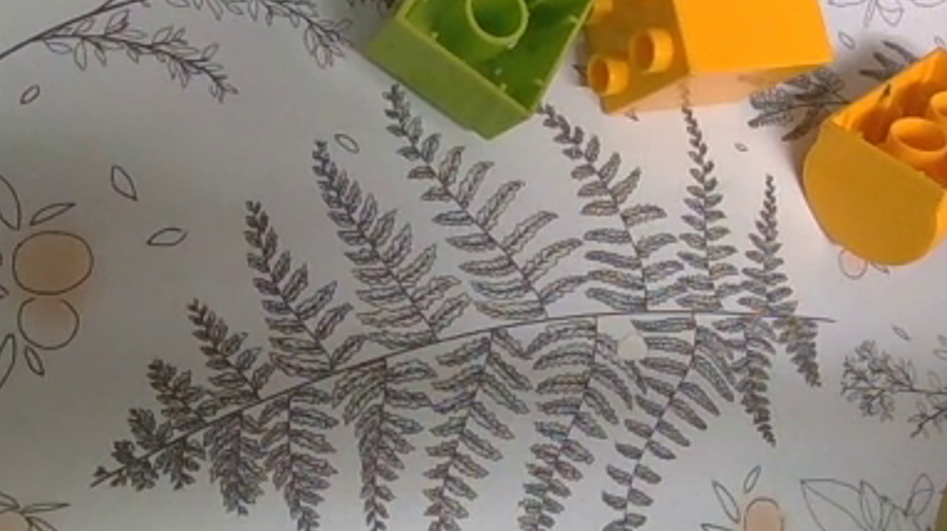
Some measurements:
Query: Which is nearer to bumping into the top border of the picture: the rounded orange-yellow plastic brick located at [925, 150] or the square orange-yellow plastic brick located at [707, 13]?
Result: the square orange-yellow plastic brick
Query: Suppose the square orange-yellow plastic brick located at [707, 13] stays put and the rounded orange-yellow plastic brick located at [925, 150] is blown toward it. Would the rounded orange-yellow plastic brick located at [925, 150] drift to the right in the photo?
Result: no
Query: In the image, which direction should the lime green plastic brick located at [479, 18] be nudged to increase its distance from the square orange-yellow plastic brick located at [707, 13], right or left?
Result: left
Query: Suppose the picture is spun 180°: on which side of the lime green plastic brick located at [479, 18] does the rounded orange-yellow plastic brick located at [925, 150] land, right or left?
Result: left
